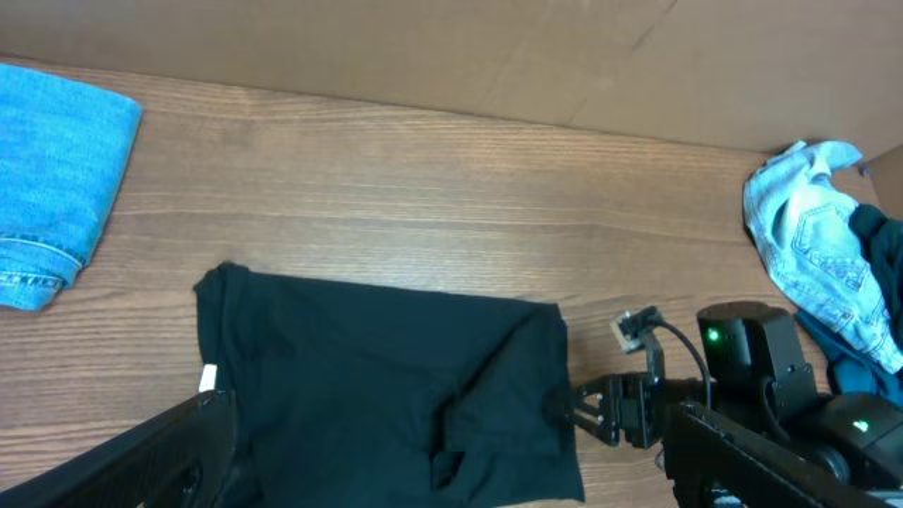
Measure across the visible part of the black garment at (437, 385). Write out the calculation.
Actual size ≈ 38.6 cm
Edges: (217, 385), (567, 385)
Apparent size = 567 - 217 = 350 px
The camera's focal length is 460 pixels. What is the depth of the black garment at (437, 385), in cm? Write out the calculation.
Distance from the camera = focal length · actual size / apparent size = 460 · 38.6 / 350 = 50.7 cm
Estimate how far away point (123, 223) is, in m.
0.470
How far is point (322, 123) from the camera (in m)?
0.571
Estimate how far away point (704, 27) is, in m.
0.524
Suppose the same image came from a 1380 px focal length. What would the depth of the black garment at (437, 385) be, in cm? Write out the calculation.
Distance from the camera = focal length · actual size / apparent size = 1380 · 38.6 / 350 = 152.2 cm
